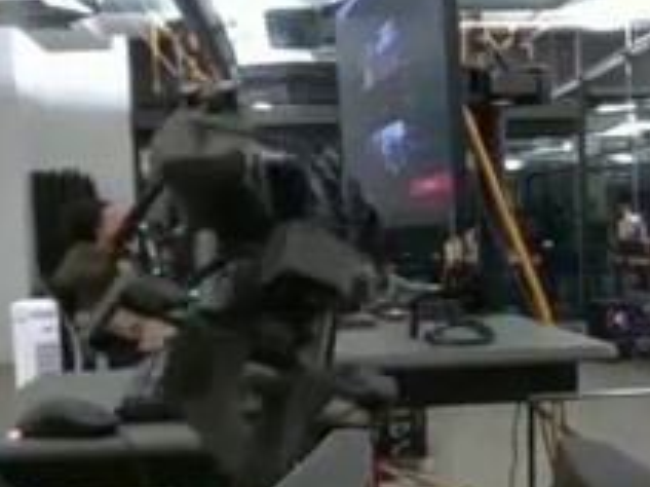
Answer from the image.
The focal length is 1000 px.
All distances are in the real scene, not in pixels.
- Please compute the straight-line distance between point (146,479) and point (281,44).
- 150.4 inches
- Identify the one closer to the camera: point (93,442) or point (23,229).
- point (93,442)
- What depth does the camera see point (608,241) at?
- 193.3 inches
